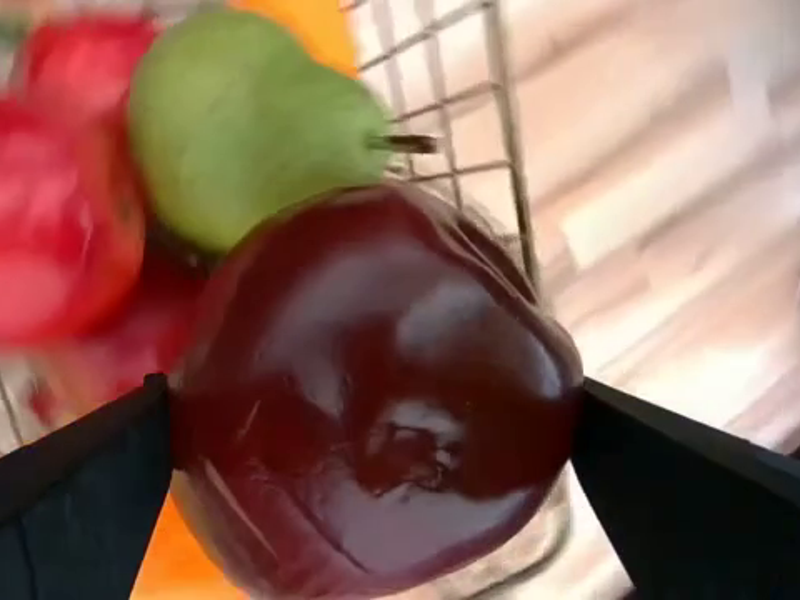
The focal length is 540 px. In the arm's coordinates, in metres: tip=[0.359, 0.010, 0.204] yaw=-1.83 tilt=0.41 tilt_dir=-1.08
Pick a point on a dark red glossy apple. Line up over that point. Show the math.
Dark red glossy apple: pixel (370, 409)
Where the gripper would land: (380, 393)
Offset right in the image ≈ -0.013 m
Offset up in the image ≈ 0.005 m, after correcting for the viewing angle (in raw pixels, the point is below the landing spot)
Image right, in the arm's axes = (cos(yaw), sin(yaw)) = (cos(-1.83), sin(-1.83)) = (-0.256, -0.967)
Image up, in the arm's axes = (-sin(yaw), cos(yaw)) = (0.967, -0.256)
Move = offset right × image right + offset up × image up = -0.013 × (-0.256, -0.967) + 0.005 × (0.967, -0.256) = (0.008, 0.011) m
Goal = tip + move = (0.359, 0.010) + (0.008, 0.011) = (0.367, 0.021) m
Distance to move = √(0.008² + 0.011²) = 0.014 m
Already lined up (within 0.02 m)? 0.014 < 0.02, so yes
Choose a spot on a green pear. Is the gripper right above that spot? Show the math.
Green pear: pixel (240, 124)
Where the gripper would land: (380, 393)
Offset right in the image ≈ -0.019 m
Offset up in the image ≈ 0.066 m
Image right, in the arm's axes = (cos(yaw), sin(yaw)) = (cos(-1.83), sin(-1.83)) = (-0.256, -0.967)
Image up, in the arm's axes = (-sin(yaw), cos(yaw)) = (0.967, -0.256)
Move = offset right × image right + offset up × image up = -0.019 × (-0.256, -0.967) + 0.066 × (0.967, -0.256) = (0.069, 0.001) m
Goal = tip + move = (0.359, 0.010) + (0.069, 0.001) = (0.428, 0.011) m
Distance to move = √(0.069² + 0.001²) = 0.069 m
Lined up (within 0.02 m)? 0.069 ≥ 0.02, so no
